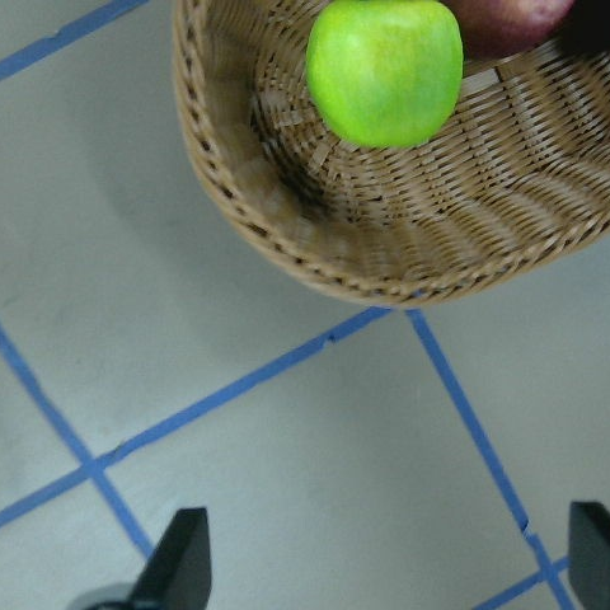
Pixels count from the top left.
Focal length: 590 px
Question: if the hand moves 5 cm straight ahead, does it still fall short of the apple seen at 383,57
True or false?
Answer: true

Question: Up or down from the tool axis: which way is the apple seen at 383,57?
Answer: up

